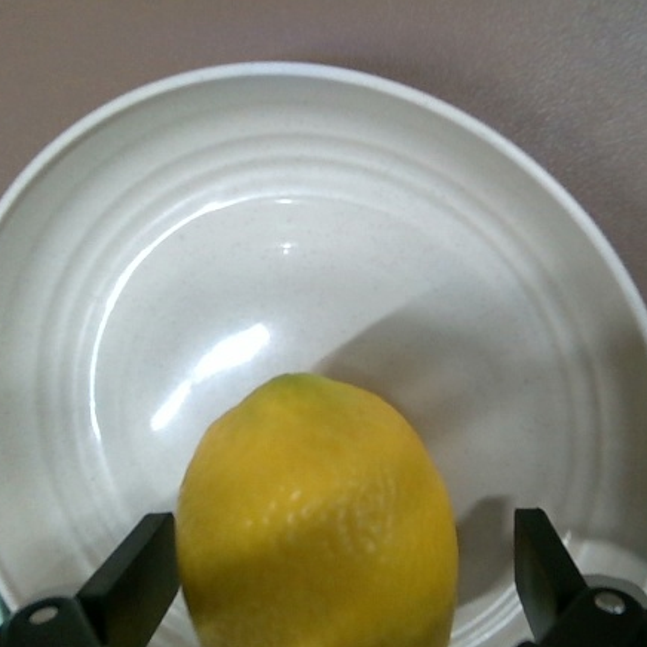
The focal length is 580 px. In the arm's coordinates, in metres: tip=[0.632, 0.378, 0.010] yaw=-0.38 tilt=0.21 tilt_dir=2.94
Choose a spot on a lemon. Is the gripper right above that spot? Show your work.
Lemon: at (318, 524)
Spot straight below the gripper: (354, 504)
Offset right in the image ≈ 0.009 m, ignoring height (the point only appears left of the landing spot because of the viewpoint)
Offset up in the image ≈ 0.027 m, ignoring height (the point only appears below the landing spot because of the viewpoint)
Image right, in the arm's axes = (cos(yaw), sin(yaw)) = (cos(-0.38), sin(-0.38)) = (0.929, -0.371)
Image up, in the arm's axes = (-sin(yaw), cos(yaw)) = (0.371, 0.929)
Move = offset right × image right + offset up × image up = 0.009 × (0.929, -0.371) + 0.027 × (0.371, 0.929) = (0.018, 0.022) m
Goal = tip + move = (0.632, 0.378) + (0.018, 0.022) = (0.650, 0.400) m
Length of the move = √(0.018² + 0.022²) = 0.028 m
Lined up (within 0.02 m)? 0.028 ≥ 0.02, so no
